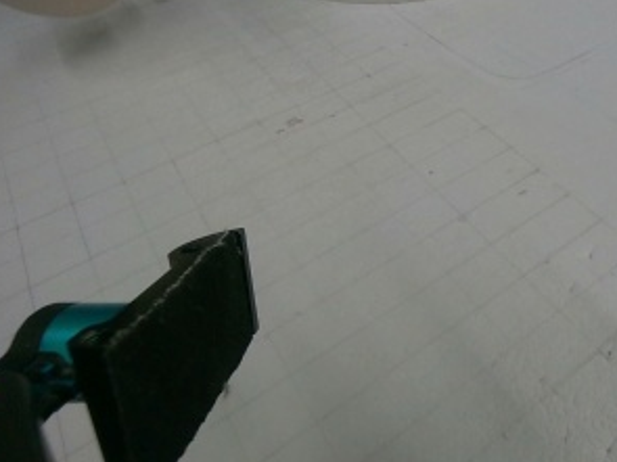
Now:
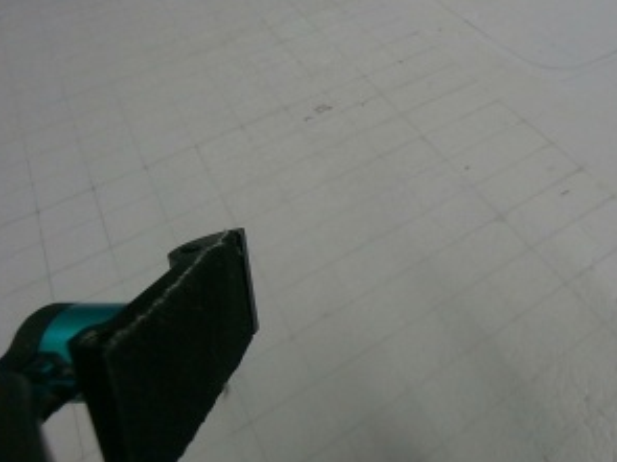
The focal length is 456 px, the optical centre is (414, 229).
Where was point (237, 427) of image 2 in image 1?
[215, 421]
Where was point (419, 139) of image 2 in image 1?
[386, 147]
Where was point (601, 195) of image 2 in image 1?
[556, 194]
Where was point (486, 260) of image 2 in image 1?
[449, 257]
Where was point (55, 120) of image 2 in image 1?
[33, 139]
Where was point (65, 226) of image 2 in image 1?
[46, 240]
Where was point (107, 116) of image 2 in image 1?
[85, 134]
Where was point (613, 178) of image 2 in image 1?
[567, 178]
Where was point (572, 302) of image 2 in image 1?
[528, 292]
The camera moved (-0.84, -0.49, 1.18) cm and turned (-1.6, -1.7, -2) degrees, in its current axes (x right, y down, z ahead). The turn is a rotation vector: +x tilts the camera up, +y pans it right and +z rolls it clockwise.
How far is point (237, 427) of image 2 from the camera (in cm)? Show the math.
Match in image 1: (215, 421)
Lens distortion: small
Corrected for the turn = (215, 421) rotated by (1.6, 1.7, 2) degrees = (227, 397)
Disparity in y = 397 - 427 = -30 px
Pixels from centre = 397 - 229 = 168 px
Depth = (focal length · move down - pixels from centre · move ahead) / disparity = (456 · (-0.49) - 168 · 1.18) / (-30) = (-223.44 - 198.24) / (-30) = -421.68 / (-30) = 14.1 cm
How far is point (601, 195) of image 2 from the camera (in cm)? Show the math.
Match in image 1: (556, 194)
Lens distortion: small
Corrected for the turn = (556, 194) rotated by (1.6, 1.7, 2) degrees = (573, 186)
Disparity in x = 573 - 601 = -28 px
Pixels from centre = 573 - 414 = 159 px
Depth = (focal length · move right - pixels from centre · move ahead) / disparity = (456 · (-0.84) - 159 · 1.18) / (-28) = (-383.04 - 187.62) / (-28) = -570.66 / (-28) = 20.4 cm
